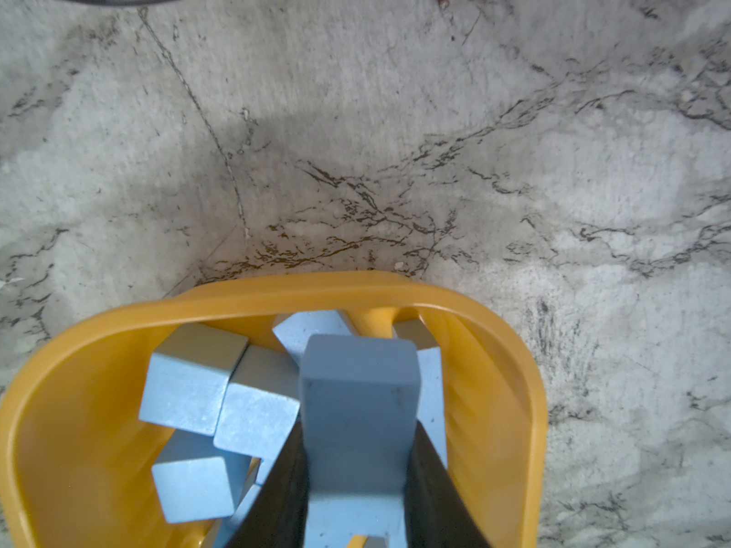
Q1. If the image were flipped only top to bottom, which side of the blue cube seen at (434, 421) would the light blue block seen at (193, 362) be on, left or right?
A1. Left

Q2. Viewed from the camera, which direction does the blue cube seen at (434, 421) move if it trades places with the light blue block seen at (193, 362): right or left?
A2. Left

Q3. If you faced the camera, which of your ears, left or right, would be nearer to the yellow tray seen at (74, 450)?
A3. Right

